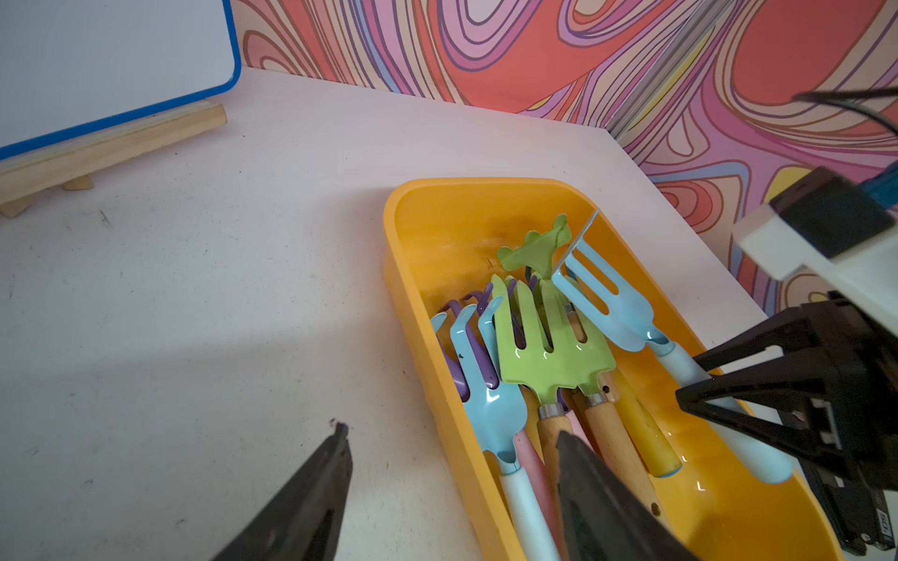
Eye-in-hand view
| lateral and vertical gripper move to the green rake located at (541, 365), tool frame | 7.0 cm to the right, then 7.9 cm down |
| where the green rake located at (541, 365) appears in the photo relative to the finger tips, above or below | above |
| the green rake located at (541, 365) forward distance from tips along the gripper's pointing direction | 12.4 cm |
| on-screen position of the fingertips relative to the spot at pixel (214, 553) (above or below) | above |
